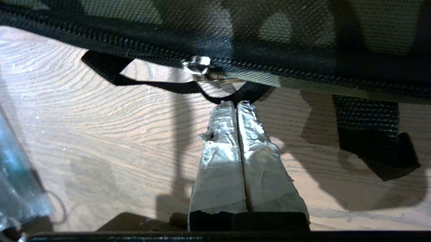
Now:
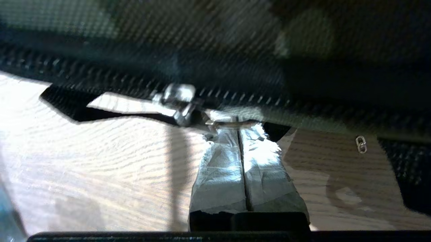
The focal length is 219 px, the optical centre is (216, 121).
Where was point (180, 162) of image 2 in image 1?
[184, 125]
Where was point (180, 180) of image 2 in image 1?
[184, 142]
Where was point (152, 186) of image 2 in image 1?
[158, 147]
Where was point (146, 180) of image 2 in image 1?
[153, 142]
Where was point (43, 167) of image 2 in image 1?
[58, 129]
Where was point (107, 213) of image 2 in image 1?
[117, 171]
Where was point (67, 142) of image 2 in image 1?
[80, 107]
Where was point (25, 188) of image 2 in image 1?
[41, 148]
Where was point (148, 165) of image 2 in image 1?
[154, 128]
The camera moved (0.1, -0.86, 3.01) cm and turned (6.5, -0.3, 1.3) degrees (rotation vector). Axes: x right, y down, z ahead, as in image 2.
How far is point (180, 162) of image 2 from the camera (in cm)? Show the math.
Same point in image 1: (184, 125)
Lens distortion: small
Without the rotation = (184, 125) rotated by (-6.5, 0.3, -1.3) degrees = (185, 151)
Parallax in y = 151 - 162 = -11 px
Pixels from centre = 151 - 121 = 30 px
Depth = (focal length * move down - pixels from centre * move ahead) / parallax = (219 * (-0.86) - 30 * 3.01) / (-11) = (-188.34 - 90.3) / (-11) = -278.64 / (-11) = 25.3 cm
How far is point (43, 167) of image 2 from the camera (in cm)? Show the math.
Same point in image 1: (58, 129)
Lens distortion: small
Without the rotation = (58, 129) rotated by (-6.5, 0.3, -1.3) degrees = (58, 158)
Parallax in x = 58 - 43 = 15 px
Pixels from centre = 58 - 216 = -158 px
Depth = (focal length * move right - pixels from centre * move ahead) / parallax = (219 * 0.1 - (-158) * 3.01) / 15 = (21.9 - (-475.58)) / 15 = 497.48 / 15 = 33.2 cm
